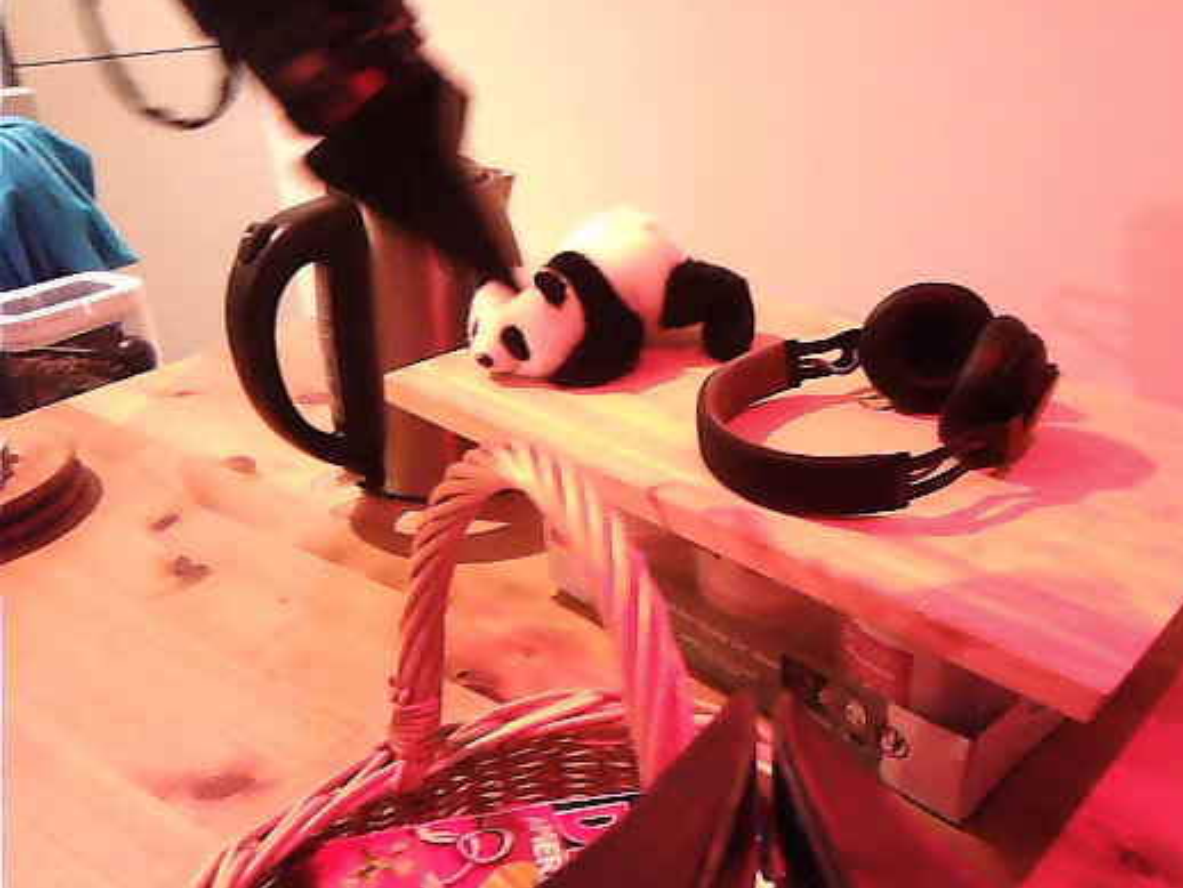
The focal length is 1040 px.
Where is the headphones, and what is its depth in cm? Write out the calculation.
Location: (1001, 389)
Endpoints: (715, 475), (1042, 340)
Span in the image = √((1042 - 715)² + (475 - 340)²) = 354 px
Real span ≈ 18.5 cm
Depth = focal length × real span / span in the image = 1040 × 18.5 / 354 = 54.4 cm
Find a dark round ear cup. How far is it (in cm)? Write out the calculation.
Location: (921, 334)
Endpoints: (885, 396), (950, 283)
Span in the image = √((950 - 885)² + (396 - 283)²) = 130 px
Real span ≈ 7.2 cm
Depth = focal length × real span / span in the image = 1040 × 7.2 / 130 = 57.6 cm
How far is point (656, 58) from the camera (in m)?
0.877
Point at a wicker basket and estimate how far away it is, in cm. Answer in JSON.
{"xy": [556, 745], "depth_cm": 39.5}
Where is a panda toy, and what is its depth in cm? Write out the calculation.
Location: (617, 293)
Endpoints: (468, 324), (735, 272)
Span in the image = √((735 - 468)² + (324 - 272)²) = 272 px
Real span ≈ 17.3 cm
Depth = focal length × real span / span in the image = 1040 × 17.3 / 272 = 66.1 cm
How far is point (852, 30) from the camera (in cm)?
78.2
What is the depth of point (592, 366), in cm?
63.8
